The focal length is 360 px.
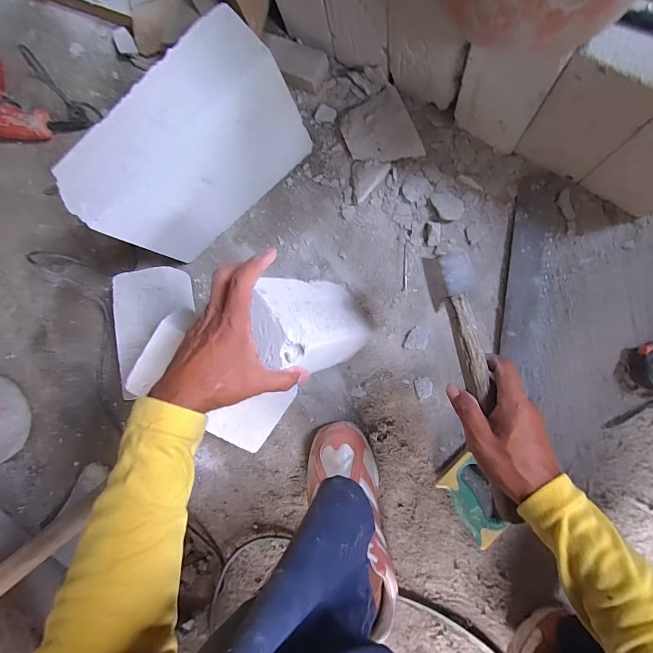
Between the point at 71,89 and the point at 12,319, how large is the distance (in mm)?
441

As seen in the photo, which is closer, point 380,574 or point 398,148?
point 380,574

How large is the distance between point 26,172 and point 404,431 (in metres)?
0.831

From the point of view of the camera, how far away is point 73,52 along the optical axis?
68.8 cm

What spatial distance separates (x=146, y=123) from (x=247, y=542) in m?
0.632

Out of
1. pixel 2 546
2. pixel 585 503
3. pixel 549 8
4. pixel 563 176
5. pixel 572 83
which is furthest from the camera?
pixel 2 546

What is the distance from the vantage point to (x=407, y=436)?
560 millimetres

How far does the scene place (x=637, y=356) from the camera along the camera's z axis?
1.622ft

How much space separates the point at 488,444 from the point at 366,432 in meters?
0.251

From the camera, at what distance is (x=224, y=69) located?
40.8 cm

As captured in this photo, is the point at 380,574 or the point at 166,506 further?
the point at 380,574

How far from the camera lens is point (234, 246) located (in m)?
0.617

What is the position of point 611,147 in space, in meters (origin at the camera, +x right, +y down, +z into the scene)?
(0.336, -0.210, 0.420)

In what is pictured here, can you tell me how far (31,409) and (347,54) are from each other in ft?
2.719

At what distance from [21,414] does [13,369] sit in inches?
4.00

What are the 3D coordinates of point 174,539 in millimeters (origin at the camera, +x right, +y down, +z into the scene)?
(-132, 186, 318)

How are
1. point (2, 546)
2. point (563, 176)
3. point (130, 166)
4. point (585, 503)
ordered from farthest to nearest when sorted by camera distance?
point (2, 546) → point (563, 176) → point (130, 166) → point (585, 503)

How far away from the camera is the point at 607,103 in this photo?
1.210 feet

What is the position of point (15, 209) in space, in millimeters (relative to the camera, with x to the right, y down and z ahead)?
(-576, -217, 684)

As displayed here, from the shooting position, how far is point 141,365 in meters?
0.457

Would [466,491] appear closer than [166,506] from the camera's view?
No

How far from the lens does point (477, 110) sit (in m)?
0.481

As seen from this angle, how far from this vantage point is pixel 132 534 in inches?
11.40
